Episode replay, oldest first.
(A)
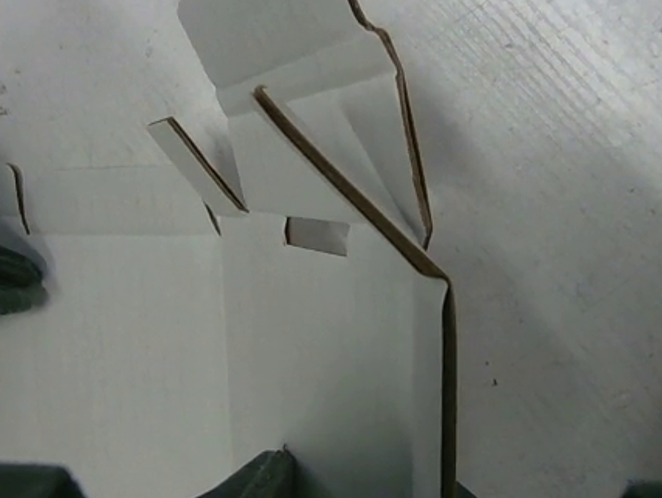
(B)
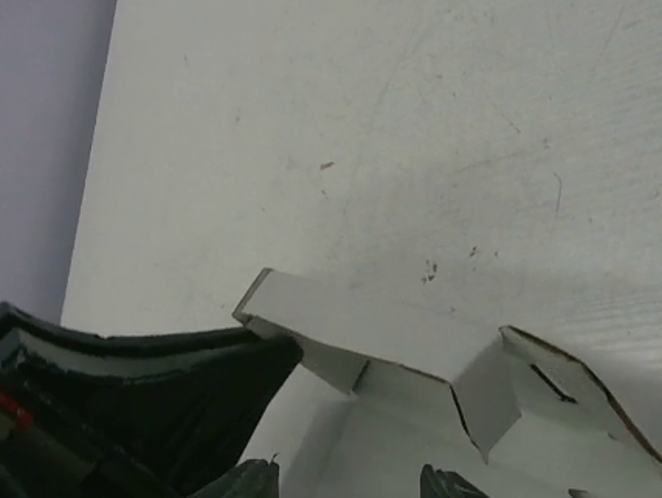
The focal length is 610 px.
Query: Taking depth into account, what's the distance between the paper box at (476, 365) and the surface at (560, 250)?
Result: Around 8.0 cm
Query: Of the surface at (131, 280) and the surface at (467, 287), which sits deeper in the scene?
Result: The surface at (131, 280)
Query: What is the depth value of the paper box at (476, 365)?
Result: Around 18.6 cm
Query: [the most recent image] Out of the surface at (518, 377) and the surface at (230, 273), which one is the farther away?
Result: The surface at (230, 273)
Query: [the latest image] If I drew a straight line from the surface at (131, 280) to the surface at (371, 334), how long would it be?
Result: Around 35.5 cm
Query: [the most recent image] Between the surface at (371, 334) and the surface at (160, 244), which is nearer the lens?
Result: The surface at (371, 334)
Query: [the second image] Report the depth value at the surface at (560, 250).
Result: Around 24.1 cm
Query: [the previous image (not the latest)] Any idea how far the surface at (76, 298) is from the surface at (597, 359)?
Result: Around 16.1 cm
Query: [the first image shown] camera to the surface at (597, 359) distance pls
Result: Around 15.0 cm
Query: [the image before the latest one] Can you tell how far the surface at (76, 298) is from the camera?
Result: Around 20.6 cm
